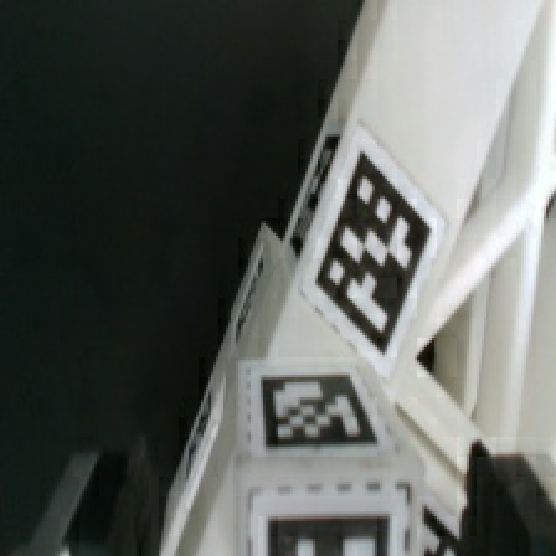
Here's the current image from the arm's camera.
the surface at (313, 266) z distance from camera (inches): 4
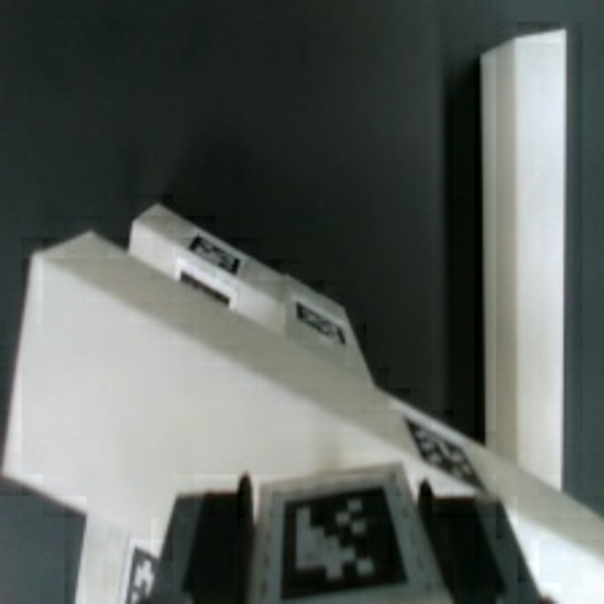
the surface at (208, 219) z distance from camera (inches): 8
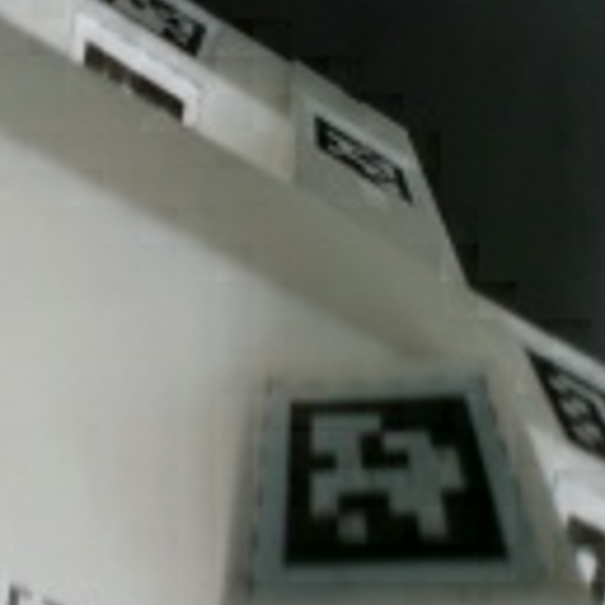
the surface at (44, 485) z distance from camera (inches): 4
